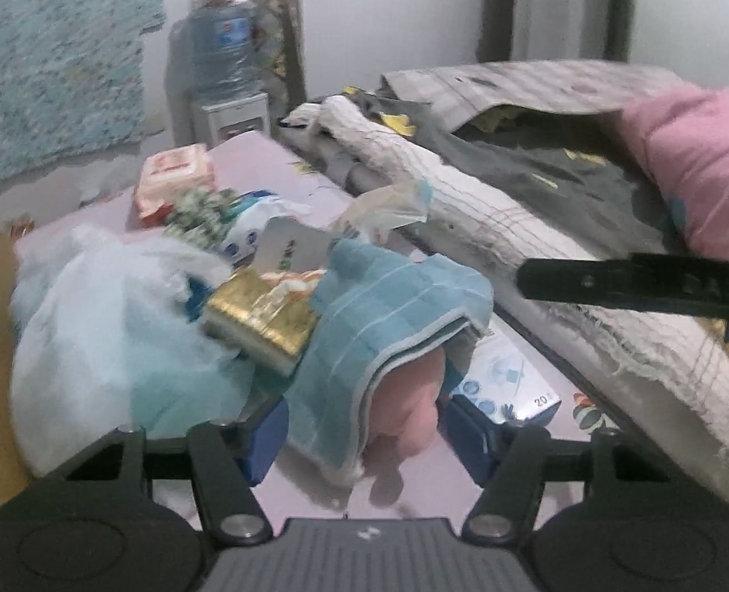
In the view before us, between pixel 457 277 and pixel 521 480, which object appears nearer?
pixel 521 480

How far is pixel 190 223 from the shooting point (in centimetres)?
37.8

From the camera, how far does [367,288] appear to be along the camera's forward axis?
26.0cm

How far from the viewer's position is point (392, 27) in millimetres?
1815

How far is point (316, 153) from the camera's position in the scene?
0.61 meters

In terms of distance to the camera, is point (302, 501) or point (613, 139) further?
point (613, 139)

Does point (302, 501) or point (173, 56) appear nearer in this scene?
point (302, 501)

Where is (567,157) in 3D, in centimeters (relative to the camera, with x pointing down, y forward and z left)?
(-20.7, 54.7, -30.2)

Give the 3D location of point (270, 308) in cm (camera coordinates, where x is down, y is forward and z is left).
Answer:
(0.9, 27.8, 6.4)

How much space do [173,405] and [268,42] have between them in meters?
1.65

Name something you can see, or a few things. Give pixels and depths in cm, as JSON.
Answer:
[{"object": "blue booklet", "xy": [510, 378], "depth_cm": 27.2}, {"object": "gold packet", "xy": [262, 321], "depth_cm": 26.9}, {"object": "pink plush", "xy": [409, 406], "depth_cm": 21.9}, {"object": "blue towel", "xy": [392, 305], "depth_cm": 24.0}, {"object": "table", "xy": [420, 490], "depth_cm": 24.0}]

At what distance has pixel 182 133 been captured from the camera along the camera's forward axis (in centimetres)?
158.8

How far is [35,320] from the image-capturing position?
20.1 centimetres

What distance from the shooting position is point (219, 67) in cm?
134.7

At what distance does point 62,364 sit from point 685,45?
265.8cm

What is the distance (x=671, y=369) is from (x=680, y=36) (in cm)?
238.1

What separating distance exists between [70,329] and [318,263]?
0.769 ft

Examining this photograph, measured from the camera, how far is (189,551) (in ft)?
0.16
